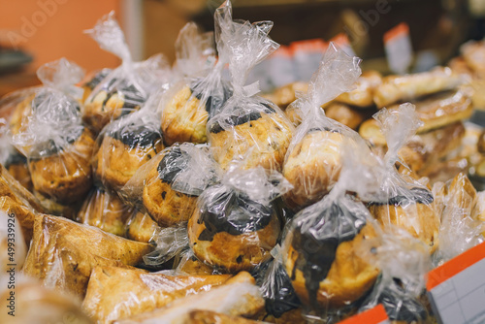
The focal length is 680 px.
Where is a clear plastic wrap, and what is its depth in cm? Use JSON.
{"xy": [335, 243], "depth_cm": 53.9}
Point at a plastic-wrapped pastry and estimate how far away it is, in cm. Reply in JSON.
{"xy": [319, 133], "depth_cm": 61.2}
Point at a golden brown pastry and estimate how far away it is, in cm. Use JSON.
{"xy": [76, 252], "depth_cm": 62.5}
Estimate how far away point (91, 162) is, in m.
0.763
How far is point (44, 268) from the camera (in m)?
0.618
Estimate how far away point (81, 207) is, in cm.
78.9
